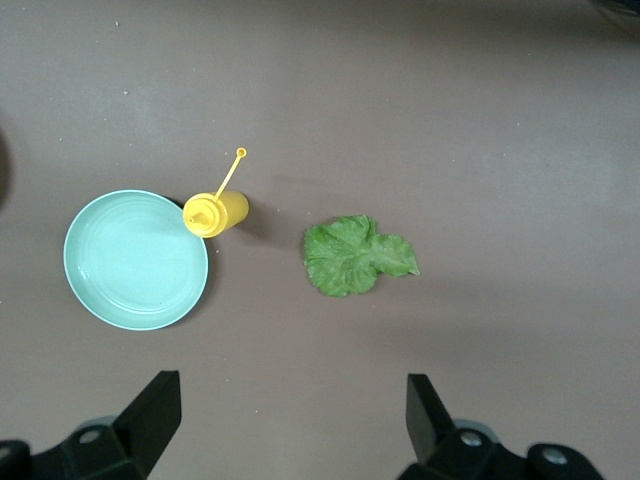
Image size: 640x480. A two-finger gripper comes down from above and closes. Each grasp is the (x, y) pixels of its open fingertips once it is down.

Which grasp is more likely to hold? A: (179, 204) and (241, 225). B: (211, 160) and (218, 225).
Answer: A

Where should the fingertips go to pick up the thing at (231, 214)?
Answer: [[209, 180], [217, 244]]

